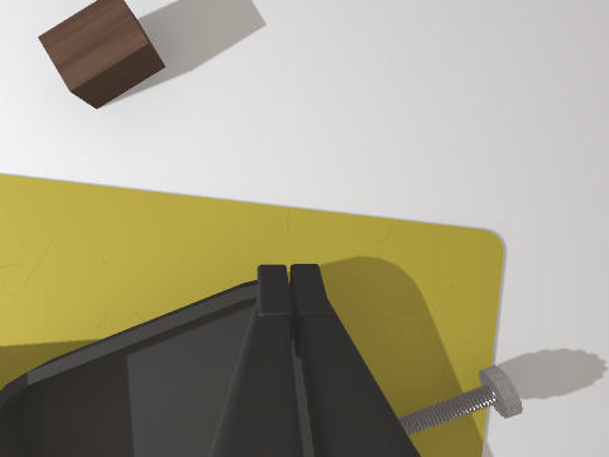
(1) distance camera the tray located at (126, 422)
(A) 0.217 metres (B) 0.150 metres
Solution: A
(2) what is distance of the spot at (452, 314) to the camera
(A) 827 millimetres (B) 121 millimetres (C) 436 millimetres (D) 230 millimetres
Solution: D
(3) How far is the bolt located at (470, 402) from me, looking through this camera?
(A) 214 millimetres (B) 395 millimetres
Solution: A
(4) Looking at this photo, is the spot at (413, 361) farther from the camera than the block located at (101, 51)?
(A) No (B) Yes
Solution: B
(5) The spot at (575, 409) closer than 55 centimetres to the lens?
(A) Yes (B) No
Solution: A
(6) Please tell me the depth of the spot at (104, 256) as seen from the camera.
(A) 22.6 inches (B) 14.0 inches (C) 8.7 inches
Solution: C
